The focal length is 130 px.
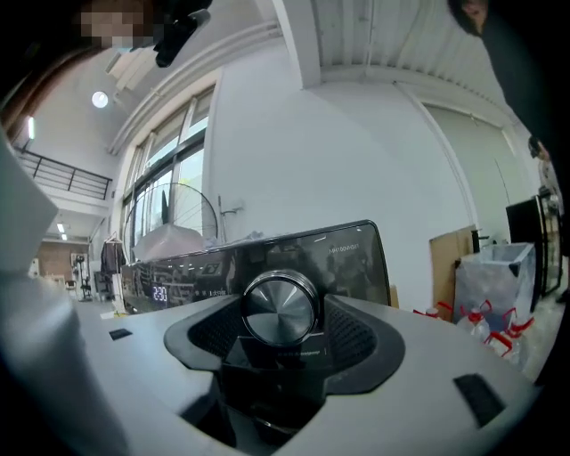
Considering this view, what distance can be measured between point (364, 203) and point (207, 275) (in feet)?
3.027

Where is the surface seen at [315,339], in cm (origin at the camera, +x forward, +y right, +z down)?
(9.4, 2.7, 9.4)

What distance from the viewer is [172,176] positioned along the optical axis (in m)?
1.546

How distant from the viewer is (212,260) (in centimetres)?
13.5

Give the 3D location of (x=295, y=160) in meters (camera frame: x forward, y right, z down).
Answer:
(0.921, 0.084, -0.496)

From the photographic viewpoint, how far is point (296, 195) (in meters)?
0.894

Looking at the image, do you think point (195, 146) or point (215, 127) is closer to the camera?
point (215, 127)

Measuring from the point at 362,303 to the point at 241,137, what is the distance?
1380mm

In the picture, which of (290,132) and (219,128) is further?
(219,128)

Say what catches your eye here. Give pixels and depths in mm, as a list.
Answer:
- dial (280, 306): 91 mm

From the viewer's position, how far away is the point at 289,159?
930 millimetres

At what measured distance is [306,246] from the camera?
0.400ft

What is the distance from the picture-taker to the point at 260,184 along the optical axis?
0.959 meters

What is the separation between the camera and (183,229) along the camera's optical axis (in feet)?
0.938

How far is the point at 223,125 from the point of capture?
1136 millimetres

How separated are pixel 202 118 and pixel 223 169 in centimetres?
165.2

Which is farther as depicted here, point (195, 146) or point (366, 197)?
point (195, 146)

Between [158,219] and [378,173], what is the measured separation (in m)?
2.534
